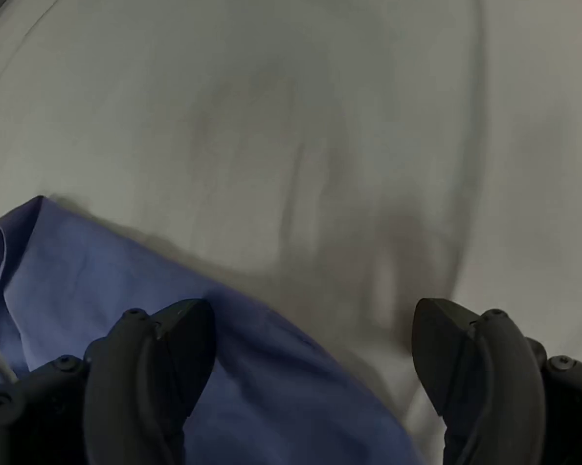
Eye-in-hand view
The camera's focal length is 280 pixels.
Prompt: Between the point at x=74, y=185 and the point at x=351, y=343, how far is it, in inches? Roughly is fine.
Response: 6

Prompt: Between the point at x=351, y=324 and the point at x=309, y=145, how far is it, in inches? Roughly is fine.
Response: 3

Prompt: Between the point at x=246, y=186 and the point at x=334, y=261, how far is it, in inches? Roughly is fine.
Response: 2

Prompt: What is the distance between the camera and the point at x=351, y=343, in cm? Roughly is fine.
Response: 10

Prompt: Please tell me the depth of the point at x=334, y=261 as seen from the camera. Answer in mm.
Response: 108

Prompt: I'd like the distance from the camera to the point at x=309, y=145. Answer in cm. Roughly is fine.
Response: 11

